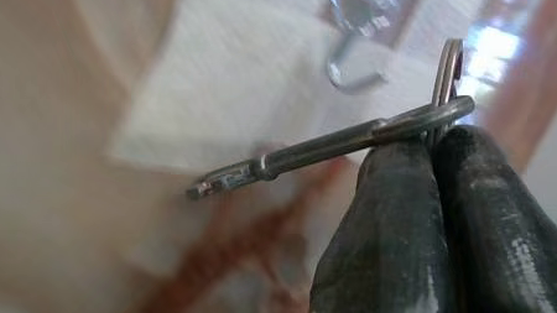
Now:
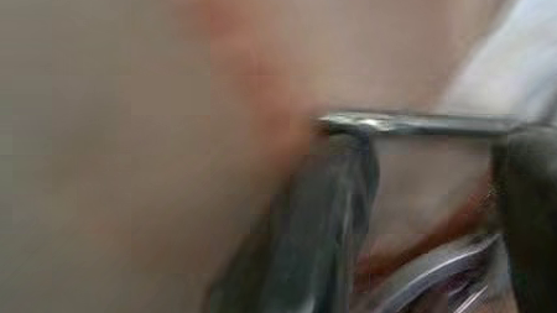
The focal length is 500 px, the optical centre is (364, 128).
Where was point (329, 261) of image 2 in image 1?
on the gripper
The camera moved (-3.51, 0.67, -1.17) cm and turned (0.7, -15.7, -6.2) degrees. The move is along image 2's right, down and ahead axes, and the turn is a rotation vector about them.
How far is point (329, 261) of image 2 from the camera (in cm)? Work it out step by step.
Same point in image 1: it moves with the camera, so can't triangulate
Depth by eye ≈ 6.2 cm
